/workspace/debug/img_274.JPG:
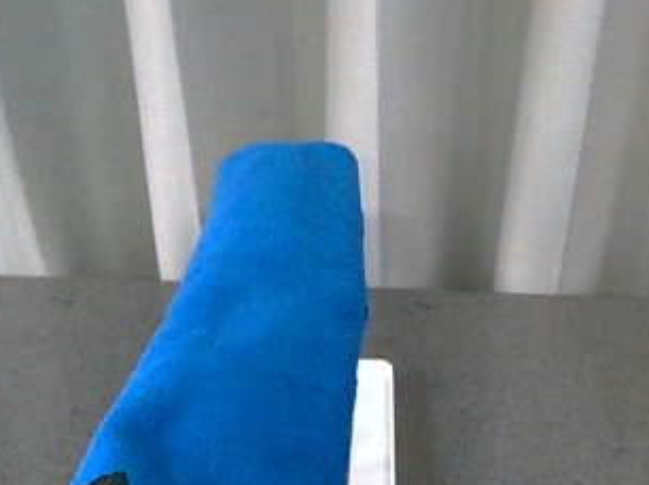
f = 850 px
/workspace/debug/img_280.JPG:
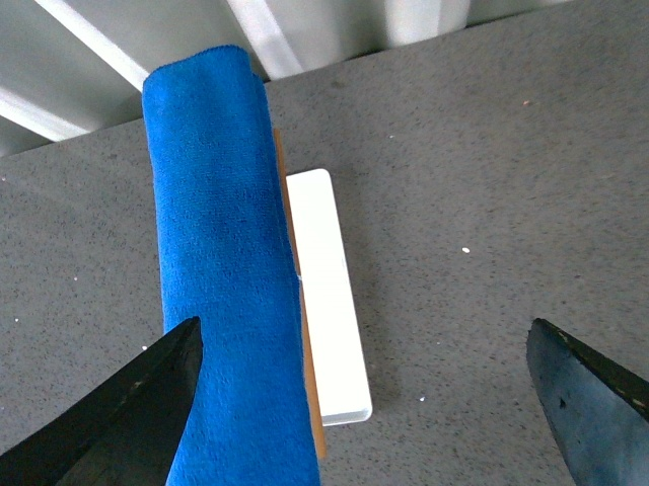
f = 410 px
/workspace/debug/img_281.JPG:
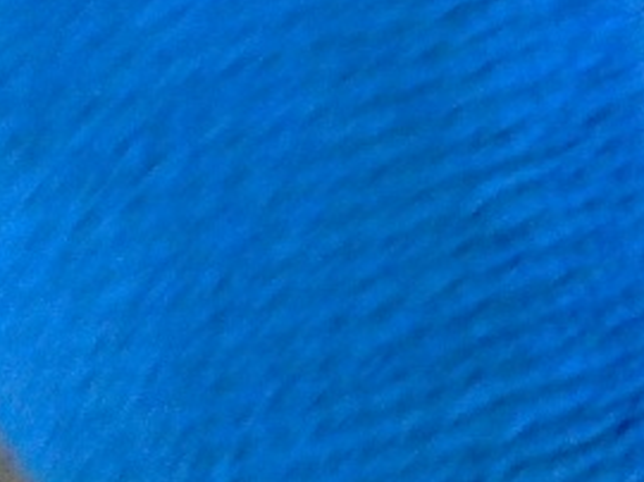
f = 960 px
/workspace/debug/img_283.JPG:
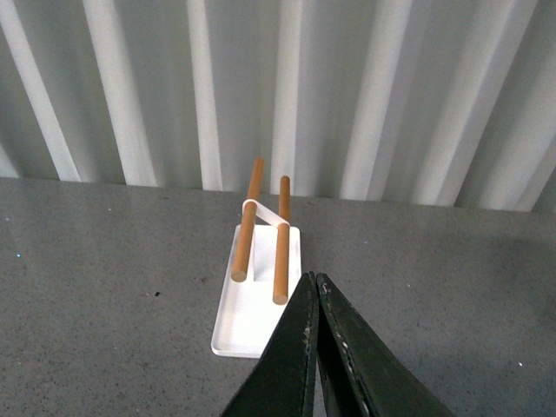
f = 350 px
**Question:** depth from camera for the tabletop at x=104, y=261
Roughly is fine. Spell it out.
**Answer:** Five hundred fifteen millimetres.

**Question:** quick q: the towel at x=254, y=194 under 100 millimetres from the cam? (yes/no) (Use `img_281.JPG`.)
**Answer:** Yes.

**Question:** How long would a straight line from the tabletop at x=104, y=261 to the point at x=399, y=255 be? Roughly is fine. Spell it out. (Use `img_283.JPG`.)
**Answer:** Four hundred sixty millimetres.

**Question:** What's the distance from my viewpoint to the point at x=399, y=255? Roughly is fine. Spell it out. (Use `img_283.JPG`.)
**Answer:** Five hundred sixty-six millimetres.

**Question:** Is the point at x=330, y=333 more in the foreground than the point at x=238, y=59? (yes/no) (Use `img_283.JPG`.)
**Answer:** Yes.

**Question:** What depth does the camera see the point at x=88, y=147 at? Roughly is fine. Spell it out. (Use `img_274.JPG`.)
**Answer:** Six hundred ninety-nine millimetres.

